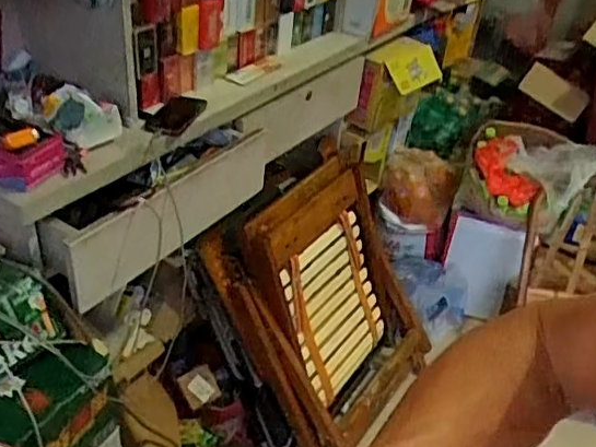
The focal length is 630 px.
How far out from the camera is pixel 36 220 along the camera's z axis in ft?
3.534

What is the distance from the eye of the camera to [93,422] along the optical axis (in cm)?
110.2

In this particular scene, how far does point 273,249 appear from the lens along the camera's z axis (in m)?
1.654

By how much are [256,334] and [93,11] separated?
0.851 meters

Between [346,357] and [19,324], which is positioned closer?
[19,324]

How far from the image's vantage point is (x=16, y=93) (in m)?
1.324

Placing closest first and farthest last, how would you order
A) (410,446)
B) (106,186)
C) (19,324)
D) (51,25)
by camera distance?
(410,446) → (19,324) → (106,186) → (51,25)

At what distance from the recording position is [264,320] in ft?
5.336

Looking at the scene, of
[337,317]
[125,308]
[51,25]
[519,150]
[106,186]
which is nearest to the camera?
[106,186]

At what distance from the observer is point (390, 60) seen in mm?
2153

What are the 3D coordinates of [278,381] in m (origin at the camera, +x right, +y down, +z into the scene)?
(-0.052, 0.417, 1.660)

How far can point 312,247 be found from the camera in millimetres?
1750

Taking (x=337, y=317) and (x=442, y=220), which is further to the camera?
(x=442, y=220)

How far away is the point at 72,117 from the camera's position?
3.985 feet

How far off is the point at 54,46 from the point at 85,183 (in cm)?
50.8

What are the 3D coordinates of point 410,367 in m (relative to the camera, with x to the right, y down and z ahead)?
(0.362, 0.465, 2.050)

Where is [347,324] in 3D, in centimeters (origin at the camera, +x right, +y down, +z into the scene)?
(14.9, 30.6, 192.8)

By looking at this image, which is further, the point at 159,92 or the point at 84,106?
the point at 159,92

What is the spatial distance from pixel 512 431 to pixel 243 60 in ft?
5.032

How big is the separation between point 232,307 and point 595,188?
116.1cm

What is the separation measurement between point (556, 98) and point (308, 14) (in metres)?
0.967

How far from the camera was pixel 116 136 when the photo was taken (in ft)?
3.917

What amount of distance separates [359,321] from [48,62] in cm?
114.8
